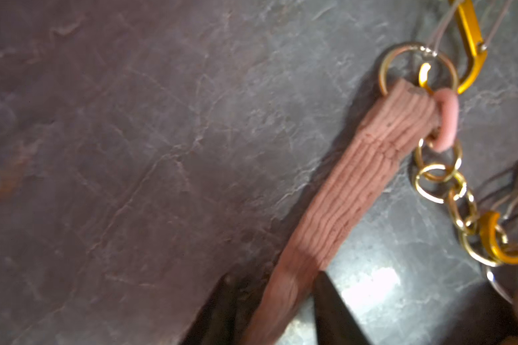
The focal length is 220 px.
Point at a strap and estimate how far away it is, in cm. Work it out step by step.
Location: (402, 117)
Edge pixels: (246, 329), (423, 90)
Apparent span = sqrt((423 - 246)^2 + (329 - 90)^2) = 297 px
True span: about 11.6 cm
Depth = focal length * true span / apparent span = 220 * 11.6 / 297 = 8.6 cm
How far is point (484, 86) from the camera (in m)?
0.099
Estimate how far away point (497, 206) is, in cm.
10.1
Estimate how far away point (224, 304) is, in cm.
7.6
